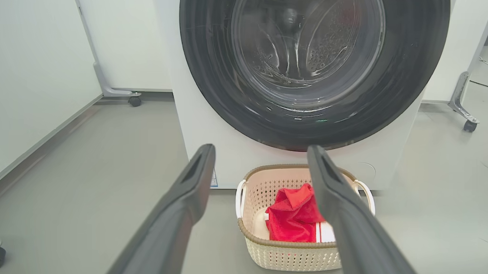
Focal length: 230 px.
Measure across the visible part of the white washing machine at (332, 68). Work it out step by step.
Real size ≈ 49.1 cm
Edges: (170, 68), (434, 68)
Apparent size = 434 − 170 = 264 px
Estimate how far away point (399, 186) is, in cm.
69.5
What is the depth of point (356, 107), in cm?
46.7
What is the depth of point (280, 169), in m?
0.57
